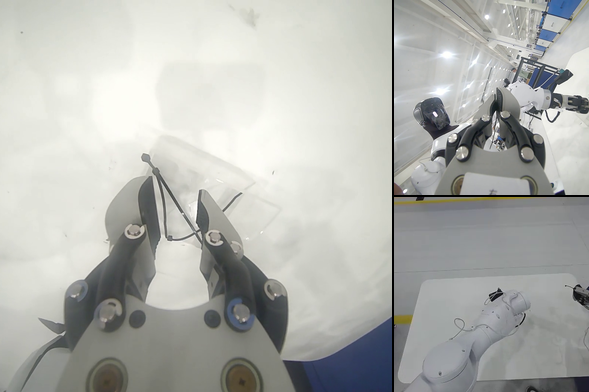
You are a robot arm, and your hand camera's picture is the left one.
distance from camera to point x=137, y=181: 119 mm
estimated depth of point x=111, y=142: 132 mm
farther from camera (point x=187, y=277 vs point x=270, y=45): point x=187, y=277
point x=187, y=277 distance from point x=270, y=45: 227 mm
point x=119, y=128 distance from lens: 128 mm
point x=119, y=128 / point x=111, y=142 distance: 13 mm
